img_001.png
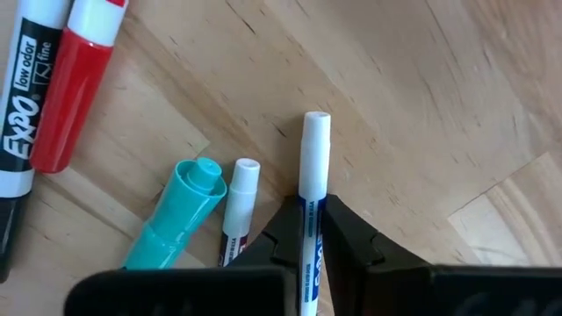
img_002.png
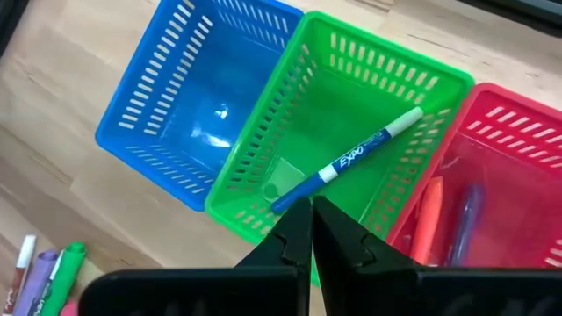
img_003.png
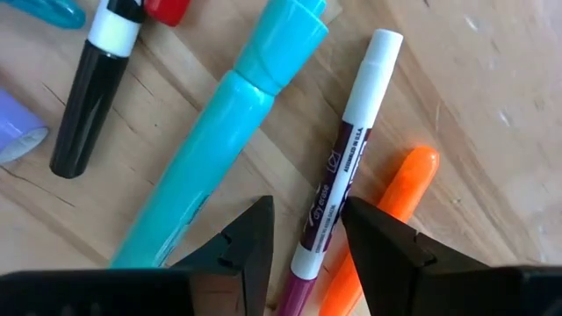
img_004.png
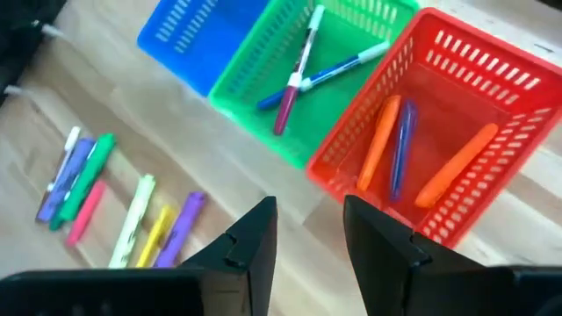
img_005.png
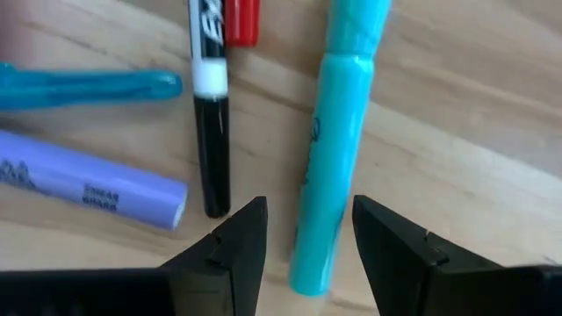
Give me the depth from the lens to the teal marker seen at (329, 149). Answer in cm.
9.7 centimetres
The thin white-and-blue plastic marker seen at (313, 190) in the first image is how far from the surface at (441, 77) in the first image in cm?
5.5 centimetres
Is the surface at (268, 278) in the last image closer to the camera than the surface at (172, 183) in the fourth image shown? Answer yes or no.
Yes
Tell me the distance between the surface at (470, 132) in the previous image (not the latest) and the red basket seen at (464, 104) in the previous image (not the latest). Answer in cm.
2.4 centimetres
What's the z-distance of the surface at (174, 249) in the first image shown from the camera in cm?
9.9 centimetres
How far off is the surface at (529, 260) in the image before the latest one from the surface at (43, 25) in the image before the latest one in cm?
62.6 centimetres
